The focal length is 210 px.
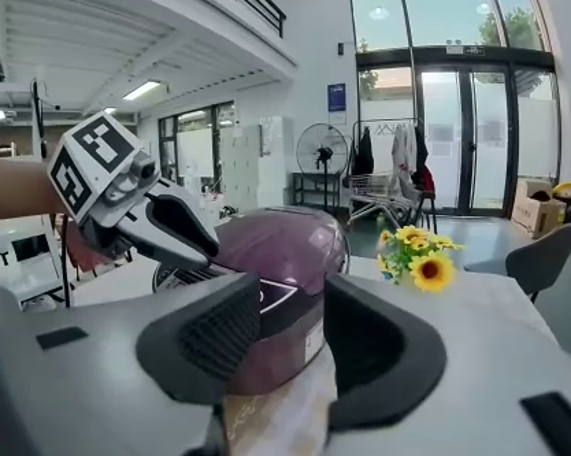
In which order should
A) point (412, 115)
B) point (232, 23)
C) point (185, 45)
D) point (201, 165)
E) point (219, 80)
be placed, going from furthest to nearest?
1. point (201, 165)
2. point (219, 80)
3. point (412, 115)
4. point (185, 45)
5. point (232, 23)

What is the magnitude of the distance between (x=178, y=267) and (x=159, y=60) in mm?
3795

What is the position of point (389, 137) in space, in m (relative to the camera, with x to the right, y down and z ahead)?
(1.653, -1.359, 2.806)

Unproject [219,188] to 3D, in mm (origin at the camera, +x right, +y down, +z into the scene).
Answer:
(-1628, -934, 4926)

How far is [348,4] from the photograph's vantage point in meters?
2.091

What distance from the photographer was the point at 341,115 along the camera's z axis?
2.883 m

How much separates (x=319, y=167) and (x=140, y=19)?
325.9 centimetres

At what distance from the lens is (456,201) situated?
2798 mm

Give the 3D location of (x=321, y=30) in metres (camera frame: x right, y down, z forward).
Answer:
(0.599, -3.299, 2.466)

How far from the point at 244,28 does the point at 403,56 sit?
250.3 centimetres

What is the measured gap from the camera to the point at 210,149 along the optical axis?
4749 mm

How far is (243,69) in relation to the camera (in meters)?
3.024

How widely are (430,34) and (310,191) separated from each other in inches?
134.49

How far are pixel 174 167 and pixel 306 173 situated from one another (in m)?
4.250

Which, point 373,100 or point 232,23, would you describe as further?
point 373,100

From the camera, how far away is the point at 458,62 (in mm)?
1915

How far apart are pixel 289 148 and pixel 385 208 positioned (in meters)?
1.893

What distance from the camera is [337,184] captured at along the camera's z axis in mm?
3317

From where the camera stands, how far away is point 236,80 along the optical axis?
3497mm

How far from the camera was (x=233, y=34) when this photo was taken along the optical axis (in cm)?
164.5

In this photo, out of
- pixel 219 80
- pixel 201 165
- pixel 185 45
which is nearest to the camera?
pixel 185 45

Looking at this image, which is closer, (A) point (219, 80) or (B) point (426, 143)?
(B) point (426, 143)

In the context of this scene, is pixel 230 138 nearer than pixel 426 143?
No
